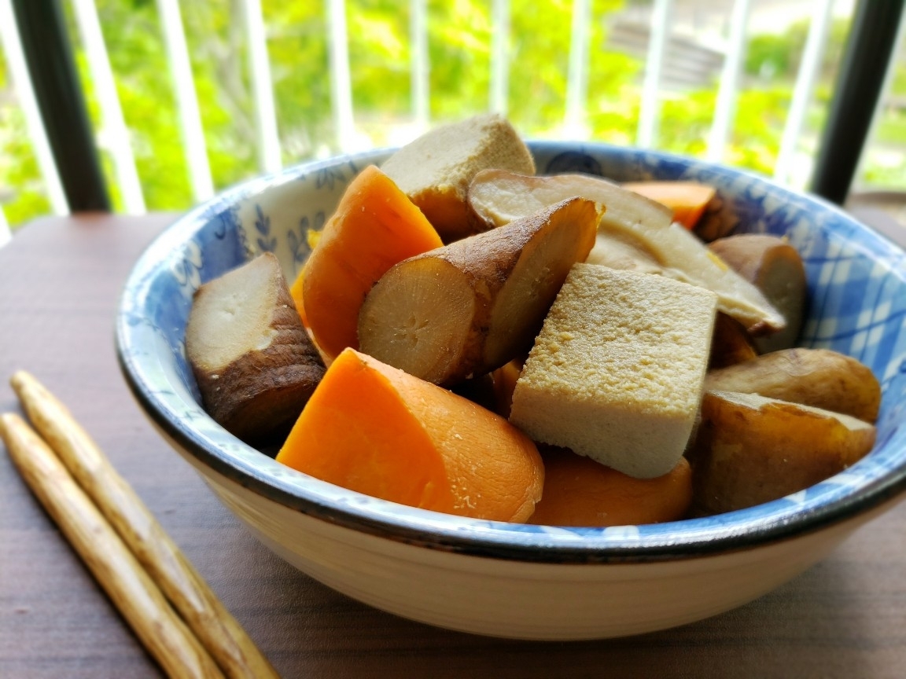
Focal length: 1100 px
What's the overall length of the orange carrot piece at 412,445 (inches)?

1.8 inches

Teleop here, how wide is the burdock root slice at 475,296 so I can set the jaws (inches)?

1.0 inches

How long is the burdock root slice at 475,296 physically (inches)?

2.1 inches

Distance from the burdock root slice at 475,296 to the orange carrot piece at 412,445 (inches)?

1.3 inches

